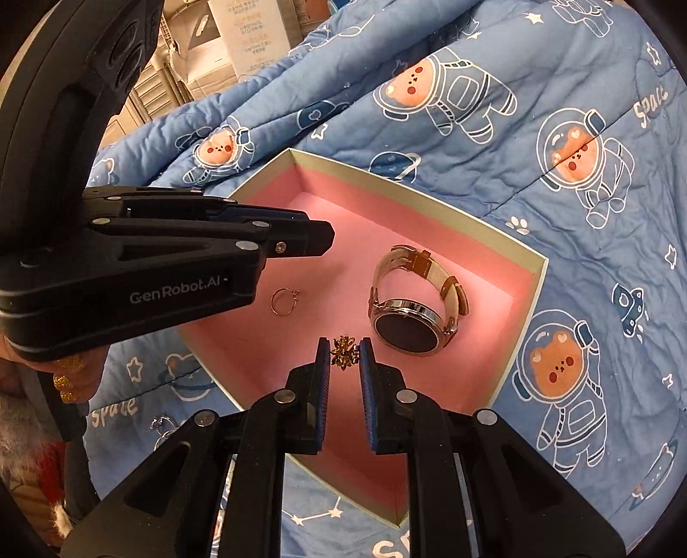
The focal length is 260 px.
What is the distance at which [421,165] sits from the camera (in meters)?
0.208

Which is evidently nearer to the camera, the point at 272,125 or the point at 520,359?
the point at 520,359

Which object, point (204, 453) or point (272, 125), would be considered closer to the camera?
point (204, 453)

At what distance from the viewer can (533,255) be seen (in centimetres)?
11.5

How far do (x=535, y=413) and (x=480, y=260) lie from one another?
103 mm

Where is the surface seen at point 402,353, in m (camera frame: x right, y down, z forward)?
(0.035, 0.045, 0.147)

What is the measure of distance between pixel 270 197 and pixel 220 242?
14.3 cm

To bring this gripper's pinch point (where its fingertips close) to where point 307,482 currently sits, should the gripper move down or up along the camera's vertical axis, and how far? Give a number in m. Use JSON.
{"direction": "down", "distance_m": 0.080}

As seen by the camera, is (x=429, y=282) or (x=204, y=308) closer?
(x=204, y=308)

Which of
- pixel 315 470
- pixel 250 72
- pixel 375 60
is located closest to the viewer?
pixel 315 470

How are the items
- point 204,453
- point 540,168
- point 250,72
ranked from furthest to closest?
point 250,72 → point 540,168 → point 204,453

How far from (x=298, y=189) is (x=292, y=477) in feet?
0.715

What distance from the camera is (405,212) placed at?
16.5cm

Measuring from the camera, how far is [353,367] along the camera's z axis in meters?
0.148

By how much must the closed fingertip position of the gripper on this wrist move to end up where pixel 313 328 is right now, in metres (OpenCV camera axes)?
(-0.019, -0.004, 0.035)

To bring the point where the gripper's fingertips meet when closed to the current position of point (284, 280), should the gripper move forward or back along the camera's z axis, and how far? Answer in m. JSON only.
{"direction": "forward", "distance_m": 0.055}

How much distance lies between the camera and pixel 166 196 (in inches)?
4.09

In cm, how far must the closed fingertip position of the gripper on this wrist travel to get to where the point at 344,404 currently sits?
3.7

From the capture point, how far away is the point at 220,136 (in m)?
0.223

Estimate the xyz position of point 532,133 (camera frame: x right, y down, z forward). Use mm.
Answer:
(146, -111, 142)

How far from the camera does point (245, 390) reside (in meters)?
0.130

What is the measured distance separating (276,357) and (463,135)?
0.702 feet

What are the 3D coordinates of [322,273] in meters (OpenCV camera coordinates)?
(-0.014, -0.002, 0.182)

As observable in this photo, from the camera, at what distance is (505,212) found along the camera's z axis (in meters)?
0.181

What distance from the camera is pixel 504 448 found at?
0.051 meters

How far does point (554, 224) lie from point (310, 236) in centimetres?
19.2

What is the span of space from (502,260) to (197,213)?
6.64 inches
